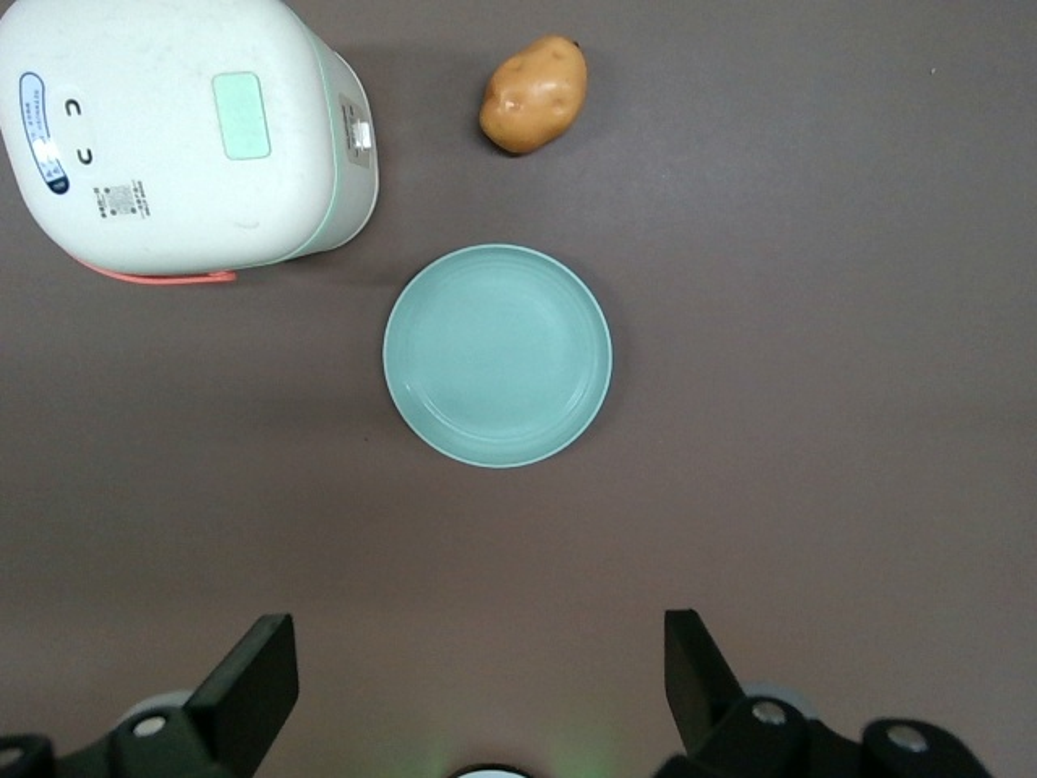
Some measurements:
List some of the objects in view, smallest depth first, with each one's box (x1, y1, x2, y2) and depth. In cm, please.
1. white rice cooker: [0, 0, 378, 284], 34.6 cm
2. brown potato: [480, 36, 588, 154], 45.6 cm
3. turquoise plate: [382, 245, 612, 468], 55.4 cm

